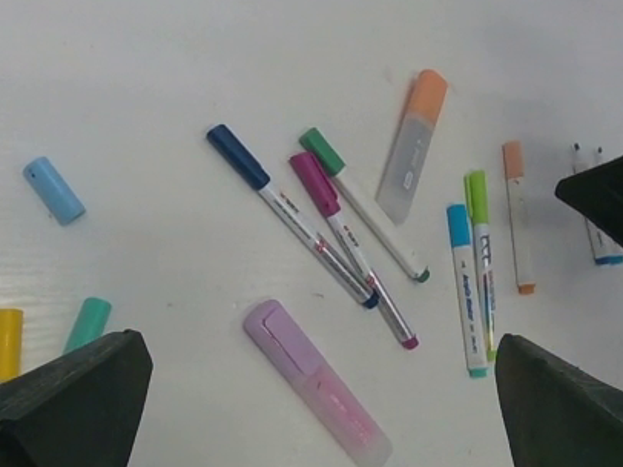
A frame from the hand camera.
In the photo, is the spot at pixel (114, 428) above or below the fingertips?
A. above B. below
B
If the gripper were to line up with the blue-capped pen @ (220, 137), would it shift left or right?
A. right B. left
B
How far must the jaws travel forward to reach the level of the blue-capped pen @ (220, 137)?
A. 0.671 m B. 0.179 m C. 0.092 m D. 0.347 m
B
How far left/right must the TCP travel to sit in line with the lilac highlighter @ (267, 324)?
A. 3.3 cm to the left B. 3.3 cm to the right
A
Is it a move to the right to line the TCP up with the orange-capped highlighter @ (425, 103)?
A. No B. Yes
B
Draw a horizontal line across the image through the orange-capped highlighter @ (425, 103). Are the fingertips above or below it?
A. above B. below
B
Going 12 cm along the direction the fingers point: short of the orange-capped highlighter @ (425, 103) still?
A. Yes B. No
A
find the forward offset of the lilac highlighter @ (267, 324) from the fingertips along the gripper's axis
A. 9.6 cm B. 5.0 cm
A
